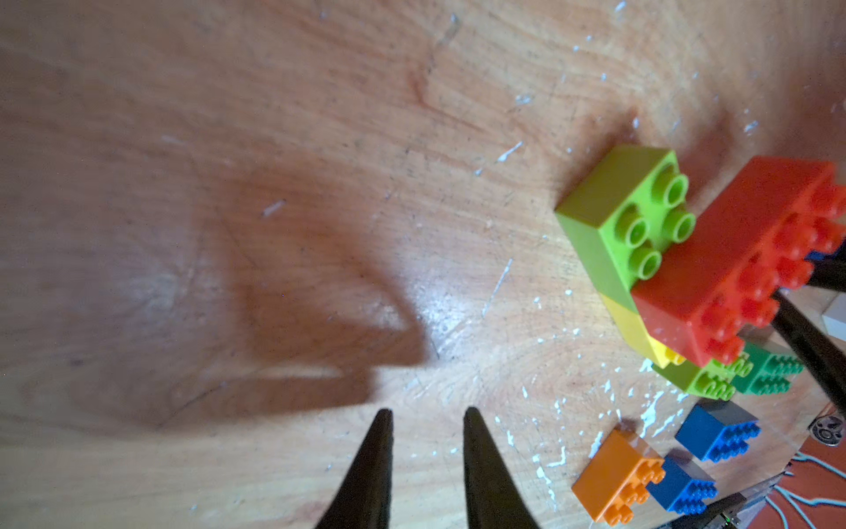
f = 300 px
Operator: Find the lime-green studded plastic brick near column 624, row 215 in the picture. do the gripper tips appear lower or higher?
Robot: lower
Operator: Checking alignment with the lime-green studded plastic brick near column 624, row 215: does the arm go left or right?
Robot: right
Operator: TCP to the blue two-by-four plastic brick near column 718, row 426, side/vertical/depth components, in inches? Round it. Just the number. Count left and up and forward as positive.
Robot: [-8, -4, +3]
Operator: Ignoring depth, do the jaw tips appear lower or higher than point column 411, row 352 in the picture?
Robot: lower
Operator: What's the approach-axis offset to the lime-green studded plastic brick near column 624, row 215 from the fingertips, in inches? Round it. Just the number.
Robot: 1
